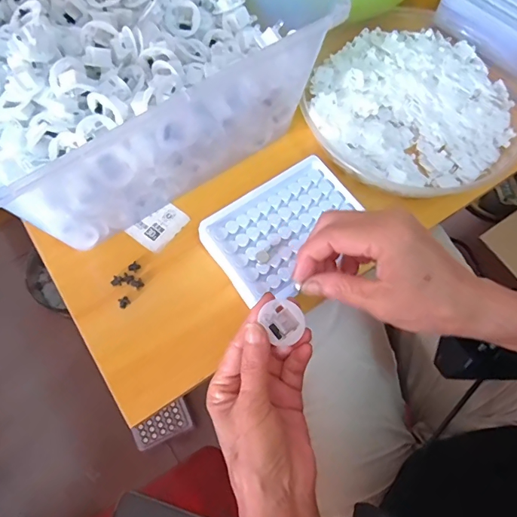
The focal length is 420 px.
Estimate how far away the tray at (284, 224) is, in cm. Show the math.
Opposite edges: (226, 275), (345, 187)
Actual span ≈ 13.3 cm
Span in pixels = √((345 − 226)² + (275 − 187)²) = 148 px
Depth = focal length × actual span / span in pixels = 420 × 13.3 / 148 = 37.7 cm
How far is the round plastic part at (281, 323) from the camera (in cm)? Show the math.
Opposite edges: (269, 301), (295, 343)
Actual span ≈ 3.5 cm
Span in pixels = √((295 − 269)² + (343 − 301)²) = 49 px
Depth = focal length × actual span / span in pixels = 420 × 3.5 / 49 = 30.0 cm
